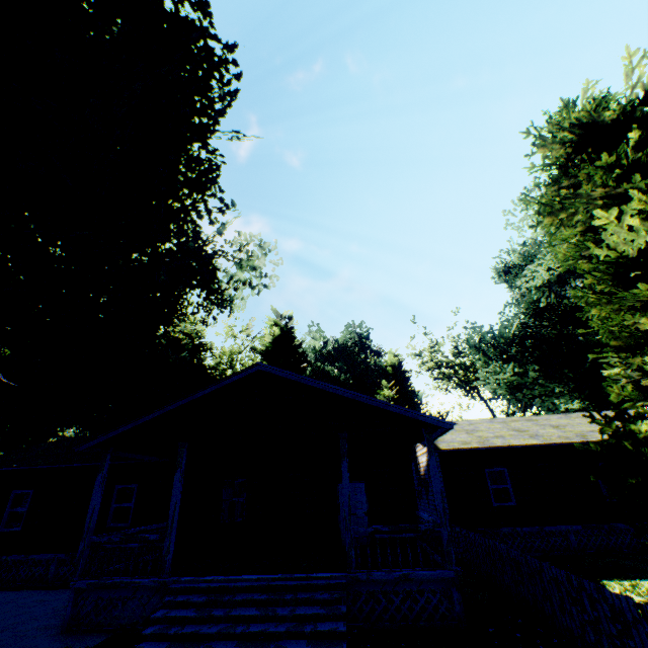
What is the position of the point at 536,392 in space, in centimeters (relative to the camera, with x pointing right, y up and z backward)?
(2148, -692, -3281)

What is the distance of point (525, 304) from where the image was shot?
28.6 m

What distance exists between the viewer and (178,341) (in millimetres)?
36375

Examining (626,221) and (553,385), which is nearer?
(626,221)

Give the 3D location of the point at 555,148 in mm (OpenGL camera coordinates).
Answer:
(6700, 5087, -9383)

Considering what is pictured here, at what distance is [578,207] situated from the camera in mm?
8617

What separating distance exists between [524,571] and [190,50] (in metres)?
23.0

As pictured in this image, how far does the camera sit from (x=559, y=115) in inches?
351

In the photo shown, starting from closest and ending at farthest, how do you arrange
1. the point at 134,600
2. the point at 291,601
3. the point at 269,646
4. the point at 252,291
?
the point at 269,646 → the point at 291,601 → the point at 134,600 → the point at 252,291

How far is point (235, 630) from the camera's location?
7.00 m

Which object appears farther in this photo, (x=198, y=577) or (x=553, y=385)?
(x=553, y=385)

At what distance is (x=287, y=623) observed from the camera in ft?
23.8

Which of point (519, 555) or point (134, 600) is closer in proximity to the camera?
point (519, 555)

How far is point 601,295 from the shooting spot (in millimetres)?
8062

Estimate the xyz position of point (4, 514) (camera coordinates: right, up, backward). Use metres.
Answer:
(-14.26, -8.52, -14.46)

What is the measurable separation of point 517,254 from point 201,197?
3509 cm

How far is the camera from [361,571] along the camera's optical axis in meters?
8.23

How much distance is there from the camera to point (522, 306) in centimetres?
2930

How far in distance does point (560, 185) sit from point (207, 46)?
50.7ft

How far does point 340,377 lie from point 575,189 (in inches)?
1869

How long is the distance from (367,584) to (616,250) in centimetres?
1000

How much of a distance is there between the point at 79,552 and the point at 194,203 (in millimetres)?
15191

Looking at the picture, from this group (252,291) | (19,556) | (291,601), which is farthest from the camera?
(252,291)
